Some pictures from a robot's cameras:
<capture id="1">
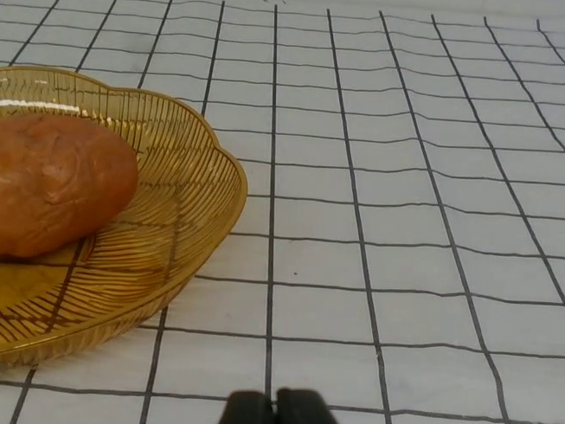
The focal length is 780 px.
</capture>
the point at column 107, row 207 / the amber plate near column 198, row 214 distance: 0.049 m
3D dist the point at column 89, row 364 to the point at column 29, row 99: 0.195 m
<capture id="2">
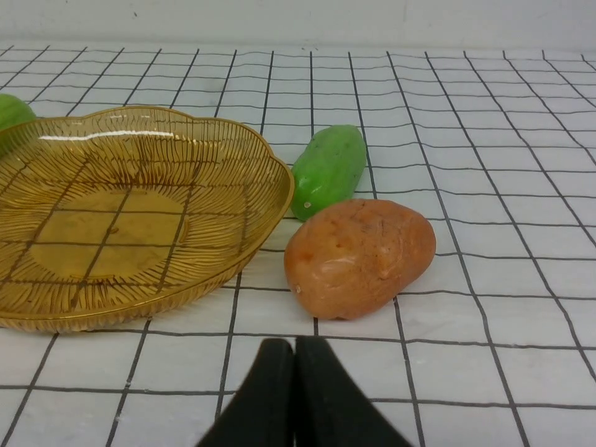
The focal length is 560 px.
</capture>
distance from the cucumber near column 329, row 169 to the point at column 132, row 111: 0.177 m
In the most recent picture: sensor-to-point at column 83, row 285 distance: 0.347 m
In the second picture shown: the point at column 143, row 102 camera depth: 0.604 m
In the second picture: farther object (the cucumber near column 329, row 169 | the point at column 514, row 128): The point at column 514, row 128
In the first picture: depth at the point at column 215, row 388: 0.319 m
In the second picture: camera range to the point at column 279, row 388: 0.092 m
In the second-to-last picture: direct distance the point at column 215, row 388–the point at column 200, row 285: 0.068 m
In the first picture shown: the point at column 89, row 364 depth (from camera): 0.324 m
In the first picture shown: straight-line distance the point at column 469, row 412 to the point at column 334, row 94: 0.318 m
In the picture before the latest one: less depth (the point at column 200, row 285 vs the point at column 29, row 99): The point at column 200, row 285
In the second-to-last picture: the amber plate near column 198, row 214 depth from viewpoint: 0.406 m
